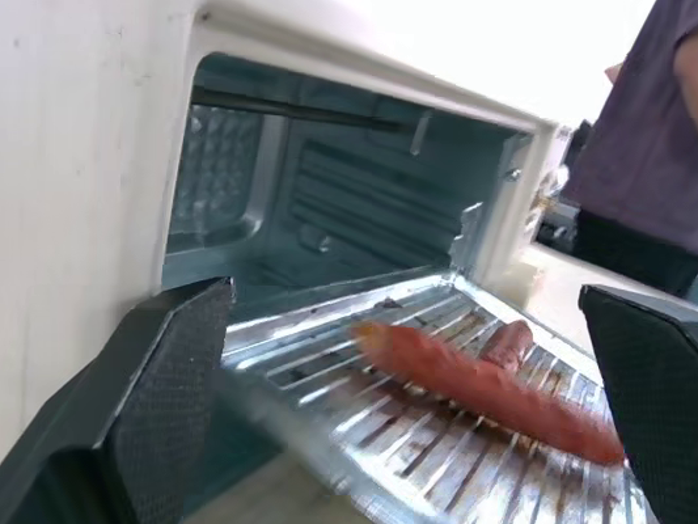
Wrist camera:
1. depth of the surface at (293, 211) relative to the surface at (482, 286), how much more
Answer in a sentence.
With the surface at (482, 286) set to zero depth, the surface at (293, 211) sits at 5.8 centimetres.
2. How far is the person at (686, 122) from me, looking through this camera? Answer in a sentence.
In this image, the depth of the person at (686, 122) is roughly 86.3 centimetres.
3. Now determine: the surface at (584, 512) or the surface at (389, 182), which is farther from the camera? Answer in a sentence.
Of the surface at (584, 512) and the surface at (389, 182), the one farther from the camera is the surface at (389, 182).
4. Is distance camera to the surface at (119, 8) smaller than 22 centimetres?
yes
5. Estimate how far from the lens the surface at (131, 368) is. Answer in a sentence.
The photo places the surface at (131, 368) at a depth of 6.7 centimetres.
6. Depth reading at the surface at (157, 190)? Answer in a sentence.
The camera is separated from the surface at (157, 190) by 11.6 centimetres.
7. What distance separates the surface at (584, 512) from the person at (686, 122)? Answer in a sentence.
The surface at (584, 512) and the person at (686, 122) sit about 91.3 centimetres from each other.
